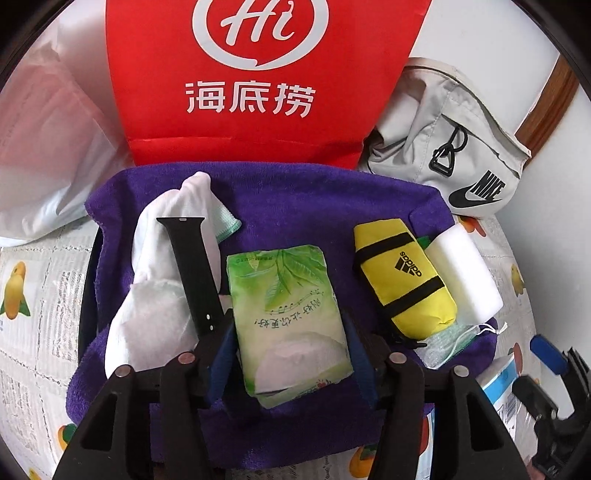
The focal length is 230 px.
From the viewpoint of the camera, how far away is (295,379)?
9.0 centimetres

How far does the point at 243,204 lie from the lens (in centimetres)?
18.9

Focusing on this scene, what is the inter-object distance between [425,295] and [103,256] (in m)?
0.231

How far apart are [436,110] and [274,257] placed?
0.228 meters

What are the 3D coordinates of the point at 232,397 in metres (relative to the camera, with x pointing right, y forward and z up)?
(-0.034, 0.109, -0.081)

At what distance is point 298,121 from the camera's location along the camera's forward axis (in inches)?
6.22

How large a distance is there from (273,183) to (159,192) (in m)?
0.099

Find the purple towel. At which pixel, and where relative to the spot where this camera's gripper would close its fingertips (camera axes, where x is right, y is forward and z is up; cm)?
[295, 199], offset (0.3, 7.2, 8.7)

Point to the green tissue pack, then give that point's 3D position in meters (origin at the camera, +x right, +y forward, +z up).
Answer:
(288,314), at (-0.002, 0.104, -0.027)

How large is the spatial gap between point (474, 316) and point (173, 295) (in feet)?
0.685

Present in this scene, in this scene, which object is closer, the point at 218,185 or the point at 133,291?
the point at 133,291

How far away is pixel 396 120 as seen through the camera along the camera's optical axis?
0.192 meters

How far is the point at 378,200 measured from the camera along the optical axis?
0.222 meters

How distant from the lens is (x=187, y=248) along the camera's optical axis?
0.118 meters

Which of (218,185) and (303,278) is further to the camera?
(218,185)

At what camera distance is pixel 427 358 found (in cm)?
15.5

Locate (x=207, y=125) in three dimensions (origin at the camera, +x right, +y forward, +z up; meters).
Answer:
(-0.067, 0.150, 0.104)

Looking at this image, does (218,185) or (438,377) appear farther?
(218,185)

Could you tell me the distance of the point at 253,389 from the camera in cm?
8.9

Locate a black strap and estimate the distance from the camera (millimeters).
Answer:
[192, 273], 115 millimeters
